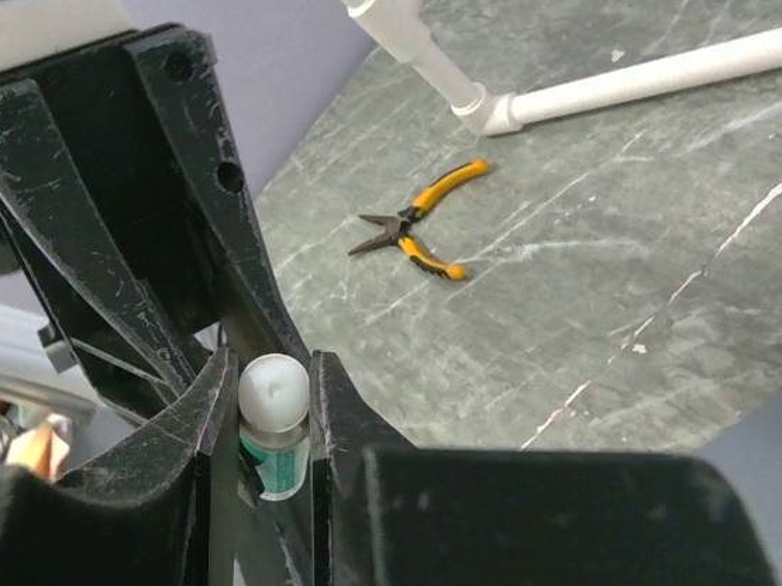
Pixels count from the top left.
Prompt: lateral delta fingertips to the glue stick
Response: left: 0.2 cm

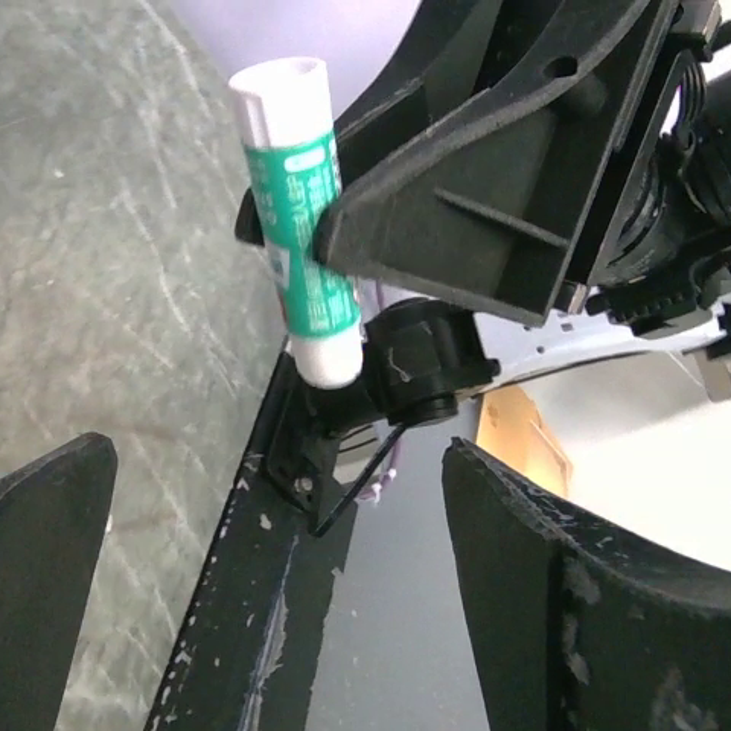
Prompt: lateral delta fingertips to the green label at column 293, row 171
Response: right: 0.4 cm

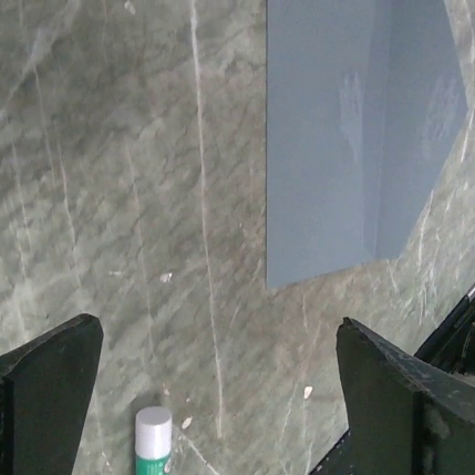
Prompt: lateral delta fingertips to the glue stick
Response: left: 3.9 cm

